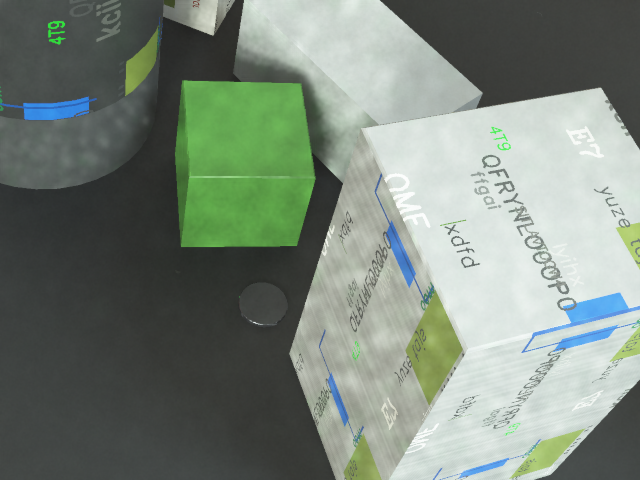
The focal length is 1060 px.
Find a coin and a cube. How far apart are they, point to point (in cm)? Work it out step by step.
Coin: pixel (263, 304), depth ≈ 38.4 cm
Cube: pixel (242, 164), depth ≈ 36.5 cm
Gap in the image plane ≈ 5.0 cm
Depth gap = 38.4 - 36.5 = 1.9 cm
Straight-line distance = √(gap in the image plane² + depth gap²) = √(5.0² + 1.9²) = 5.3 cm
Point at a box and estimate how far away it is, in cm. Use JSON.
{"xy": [476, 292], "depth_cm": 25.0}
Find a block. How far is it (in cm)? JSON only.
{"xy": [347, 68], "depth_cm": 39.9}
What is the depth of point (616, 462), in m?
0.375
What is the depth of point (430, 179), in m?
0.267
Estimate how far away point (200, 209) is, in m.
0.375
